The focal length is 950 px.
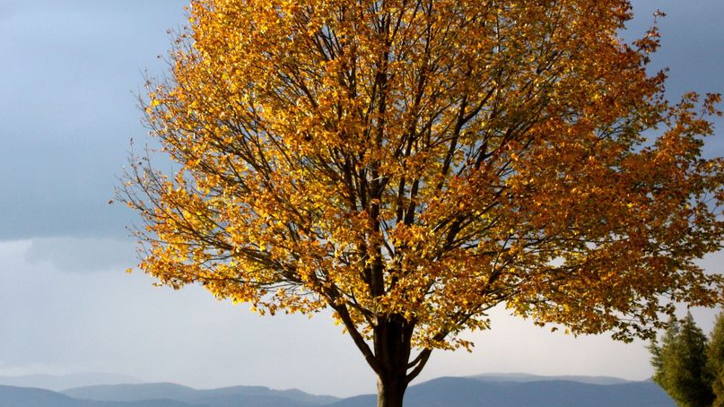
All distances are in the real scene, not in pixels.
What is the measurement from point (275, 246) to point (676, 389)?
180 ft

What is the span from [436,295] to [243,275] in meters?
5.85

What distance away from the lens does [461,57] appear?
25736mm

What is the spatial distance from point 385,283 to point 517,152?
5.04 m

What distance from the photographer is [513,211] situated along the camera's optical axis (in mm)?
23540

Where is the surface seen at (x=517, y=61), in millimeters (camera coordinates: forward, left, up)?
(26081, -4191, 3854)

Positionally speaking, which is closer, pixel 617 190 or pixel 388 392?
pixel 617 190

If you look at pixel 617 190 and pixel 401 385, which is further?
pixel 401 385

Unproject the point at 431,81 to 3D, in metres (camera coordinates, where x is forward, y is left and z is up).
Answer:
(25.78, -1.88, 3.30)

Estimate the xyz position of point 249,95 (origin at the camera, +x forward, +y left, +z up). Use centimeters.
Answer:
(2641, 313, 302)

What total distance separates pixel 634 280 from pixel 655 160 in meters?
3.08

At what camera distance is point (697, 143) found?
86.4ft

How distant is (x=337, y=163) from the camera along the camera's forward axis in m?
26.5

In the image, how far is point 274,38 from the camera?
25.7 m

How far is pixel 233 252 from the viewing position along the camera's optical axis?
26426 mm

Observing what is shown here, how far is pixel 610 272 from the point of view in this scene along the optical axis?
24.1 metres

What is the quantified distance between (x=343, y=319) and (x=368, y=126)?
5.79 m

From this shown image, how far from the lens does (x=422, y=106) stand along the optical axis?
25673 mm

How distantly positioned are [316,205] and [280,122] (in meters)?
2.46

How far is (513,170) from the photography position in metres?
25.3
